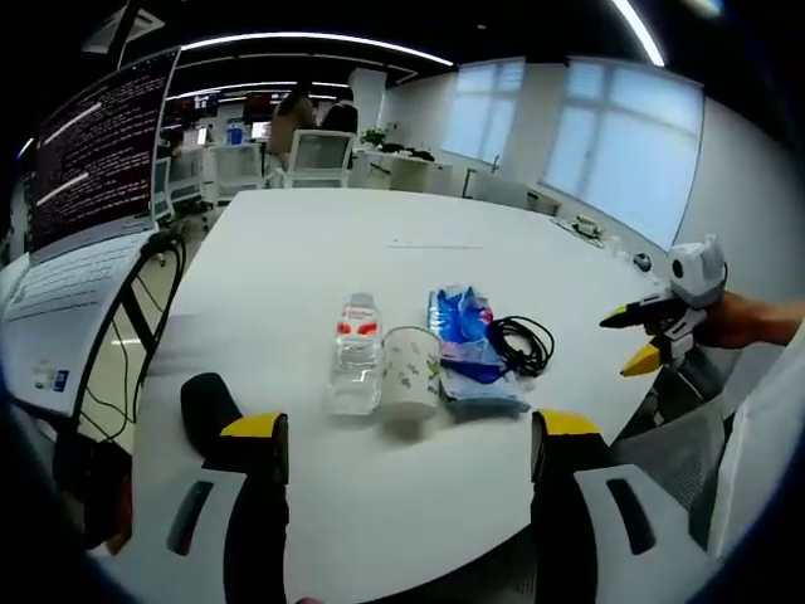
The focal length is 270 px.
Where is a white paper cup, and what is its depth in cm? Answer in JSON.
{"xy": [409, 395], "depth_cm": 22.3}
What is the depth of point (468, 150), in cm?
349.6
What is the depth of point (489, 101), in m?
2.935
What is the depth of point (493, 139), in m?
3.041
